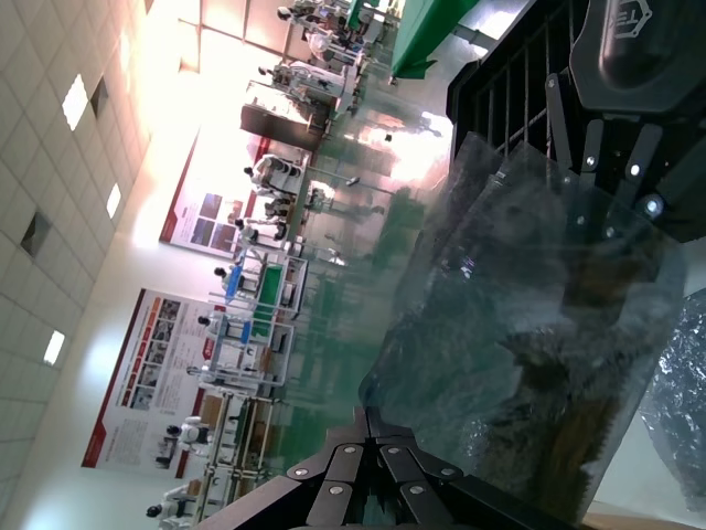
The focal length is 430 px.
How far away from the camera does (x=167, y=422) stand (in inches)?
251.96

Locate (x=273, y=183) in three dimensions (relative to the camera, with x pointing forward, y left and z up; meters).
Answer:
(7.074, 1.257, 1.290)

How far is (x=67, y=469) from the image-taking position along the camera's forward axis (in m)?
6.015

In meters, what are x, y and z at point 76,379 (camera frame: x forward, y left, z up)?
(6.307, 4.023, -1.710)

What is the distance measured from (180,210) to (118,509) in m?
4.572

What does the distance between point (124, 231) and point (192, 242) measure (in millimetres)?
1095

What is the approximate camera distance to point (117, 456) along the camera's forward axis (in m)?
6.207

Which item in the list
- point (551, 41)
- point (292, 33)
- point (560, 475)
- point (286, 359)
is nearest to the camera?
point (560, 475)

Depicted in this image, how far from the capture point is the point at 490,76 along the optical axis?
0.603m

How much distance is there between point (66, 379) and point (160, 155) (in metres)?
3.849

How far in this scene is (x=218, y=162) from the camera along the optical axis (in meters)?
7.602

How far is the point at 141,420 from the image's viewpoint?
20.843 feet

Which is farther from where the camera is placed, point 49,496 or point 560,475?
point 49,496

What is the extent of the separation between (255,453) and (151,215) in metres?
4.159

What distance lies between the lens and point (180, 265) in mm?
7117

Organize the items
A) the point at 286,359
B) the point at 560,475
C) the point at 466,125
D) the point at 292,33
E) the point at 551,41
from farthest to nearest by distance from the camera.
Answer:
the point at 292,33, the point at 286,359, the point at 466,125, the point at 551,41, the point at 560,475

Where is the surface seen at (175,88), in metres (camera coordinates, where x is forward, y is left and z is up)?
(7.648, 3.097, 3.094)

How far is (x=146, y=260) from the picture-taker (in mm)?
7014

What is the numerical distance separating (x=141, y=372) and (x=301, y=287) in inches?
111.04

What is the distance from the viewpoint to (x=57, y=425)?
610.9 centimetres

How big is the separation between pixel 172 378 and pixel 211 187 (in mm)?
3208

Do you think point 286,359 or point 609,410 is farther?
point 286,359

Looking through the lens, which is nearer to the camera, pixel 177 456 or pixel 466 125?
pixel 466 125
